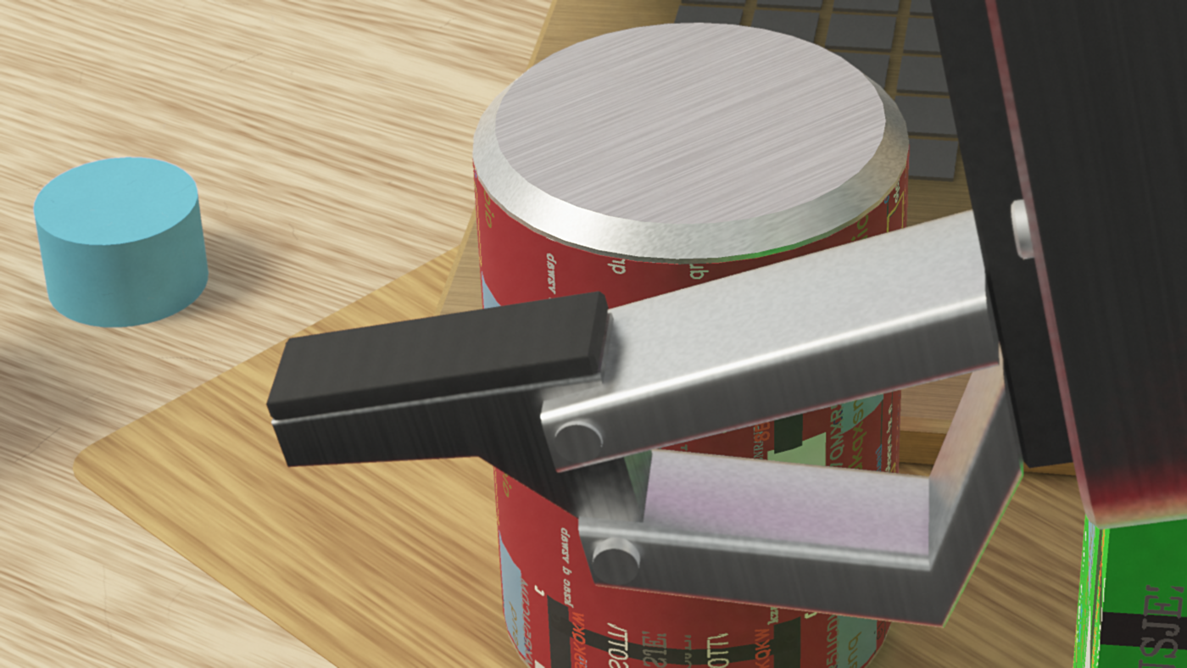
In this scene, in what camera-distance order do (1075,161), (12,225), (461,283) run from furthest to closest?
(12,225)
(461,283)
(1075,161)

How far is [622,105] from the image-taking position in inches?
19.58

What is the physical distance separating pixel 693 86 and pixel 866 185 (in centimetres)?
4.1

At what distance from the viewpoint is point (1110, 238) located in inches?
9.49

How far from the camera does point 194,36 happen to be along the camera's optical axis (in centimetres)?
75.0

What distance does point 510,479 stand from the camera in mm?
516

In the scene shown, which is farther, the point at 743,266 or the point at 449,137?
the point at 449,137

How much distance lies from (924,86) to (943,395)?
12.2 cm

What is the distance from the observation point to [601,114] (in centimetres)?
49.5

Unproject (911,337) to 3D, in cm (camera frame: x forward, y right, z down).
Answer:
(26.5, 2.9, 0.0)

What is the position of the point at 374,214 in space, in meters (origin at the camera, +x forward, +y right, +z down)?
(0.677, -0.051, -0.028)

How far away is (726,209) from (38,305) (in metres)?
0.233

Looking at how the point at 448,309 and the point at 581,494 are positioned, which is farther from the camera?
the point at 448,309

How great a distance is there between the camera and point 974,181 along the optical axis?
26.0 cm

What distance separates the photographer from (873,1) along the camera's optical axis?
72.5 centimetres

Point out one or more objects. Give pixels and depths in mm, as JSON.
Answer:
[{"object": "cylinder", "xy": [121, 242], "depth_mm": 631}]

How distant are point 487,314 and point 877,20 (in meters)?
0.447

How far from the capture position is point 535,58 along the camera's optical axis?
709 millimetres
